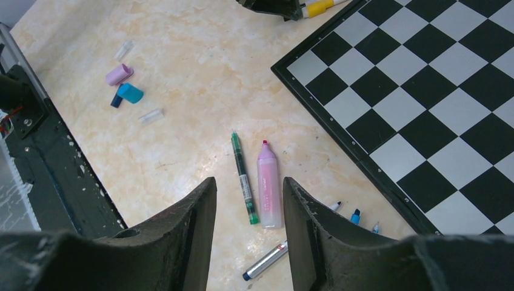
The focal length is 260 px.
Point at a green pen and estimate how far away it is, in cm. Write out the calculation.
Position in the image: (243, 178)
Edges: (232, 133), (255, 223)
Apparent size = √((255 - 232)² + (223 - 133)²) = 93 px
Physical size ≈ 11.5 cm
Depth = focal length × physical size / apparent size = 260 × 11.5 / 93 = 32.2 cm
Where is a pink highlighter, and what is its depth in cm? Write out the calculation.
Position in the image: (270, 213)
Edges: (266, 140), (271, 228)
Apparent size = √((271 - 266)² + (228 - 140)²) = 88 px
Physical size ≈ 10.1 cm
Depth = focal length × physical size / apparent size = 260 × 10.1 / 88 = 29.8 cm
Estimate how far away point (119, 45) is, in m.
0.479
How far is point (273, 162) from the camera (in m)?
0.304
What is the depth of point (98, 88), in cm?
46.6
